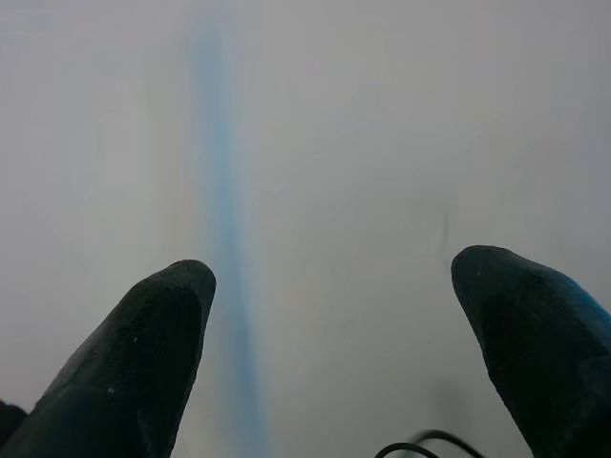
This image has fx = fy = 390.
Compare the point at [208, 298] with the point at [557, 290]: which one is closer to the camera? the point at [557, 290]
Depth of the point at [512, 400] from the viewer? 2.9 inches
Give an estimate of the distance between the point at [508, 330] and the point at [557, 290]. 0.5 inches
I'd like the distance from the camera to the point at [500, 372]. 3.0 inches
